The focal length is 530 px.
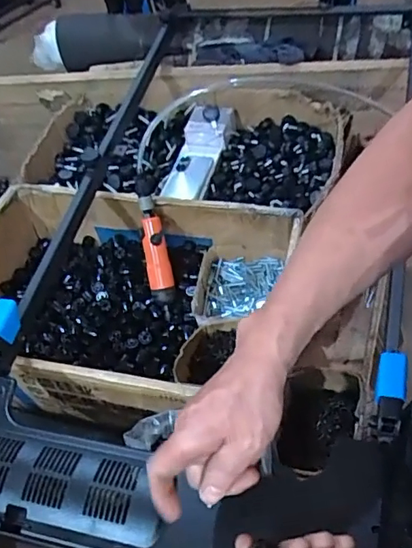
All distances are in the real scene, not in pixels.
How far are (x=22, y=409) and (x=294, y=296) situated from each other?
61.4 cm

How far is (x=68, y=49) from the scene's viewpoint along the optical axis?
4.577 feet

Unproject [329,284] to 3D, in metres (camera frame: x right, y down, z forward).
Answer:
(0.103, 0.010, 0.447)

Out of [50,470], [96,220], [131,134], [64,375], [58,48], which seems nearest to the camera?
[50,470]

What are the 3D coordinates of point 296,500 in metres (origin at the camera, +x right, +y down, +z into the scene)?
(0.088, 0.221, 0.491)

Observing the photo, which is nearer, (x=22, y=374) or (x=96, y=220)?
(x=22, y=374)

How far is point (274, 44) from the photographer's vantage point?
112.2 centimetres

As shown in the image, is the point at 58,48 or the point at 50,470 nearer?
the point at 50,470

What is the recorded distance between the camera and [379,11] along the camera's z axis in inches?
42.92

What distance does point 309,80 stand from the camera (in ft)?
3.537

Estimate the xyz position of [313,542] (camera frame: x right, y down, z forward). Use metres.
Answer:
(0.088, 0.220, 0.407)

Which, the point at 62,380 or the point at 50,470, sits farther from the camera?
the point at 62,380

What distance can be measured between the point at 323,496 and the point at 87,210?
65.2cm

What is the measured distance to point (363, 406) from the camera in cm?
72.4

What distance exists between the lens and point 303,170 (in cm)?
107.1

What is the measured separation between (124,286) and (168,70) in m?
0.510

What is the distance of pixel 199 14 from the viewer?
1.200m

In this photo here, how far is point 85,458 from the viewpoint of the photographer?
21.42 inches

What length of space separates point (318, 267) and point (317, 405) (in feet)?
1.340

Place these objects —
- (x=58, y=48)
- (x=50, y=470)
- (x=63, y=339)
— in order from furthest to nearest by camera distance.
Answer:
(x=58, y=48) > (x=63, y=339) > (x=50, y=470)

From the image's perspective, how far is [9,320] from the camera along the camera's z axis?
2.232ft

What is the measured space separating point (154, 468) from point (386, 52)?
98.6cm

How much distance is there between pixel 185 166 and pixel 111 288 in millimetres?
321
